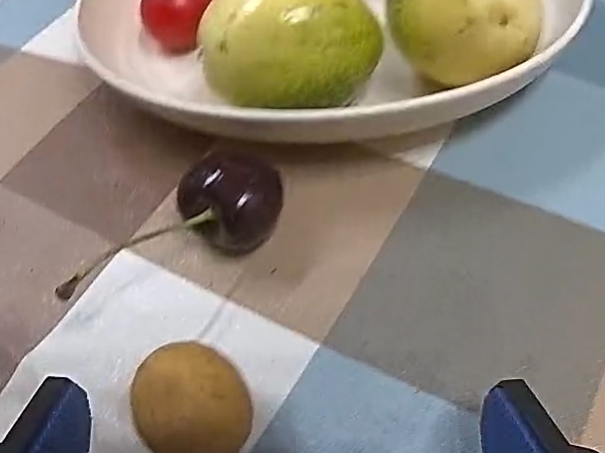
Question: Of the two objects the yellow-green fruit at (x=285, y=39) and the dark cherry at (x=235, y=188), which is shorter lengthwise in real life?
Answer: dark cherry

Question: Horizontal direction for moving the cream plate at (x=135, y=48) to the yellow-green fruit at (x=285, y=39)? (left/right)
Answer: right

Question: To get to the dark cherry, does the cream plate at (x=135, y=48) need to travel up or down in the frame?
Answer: down

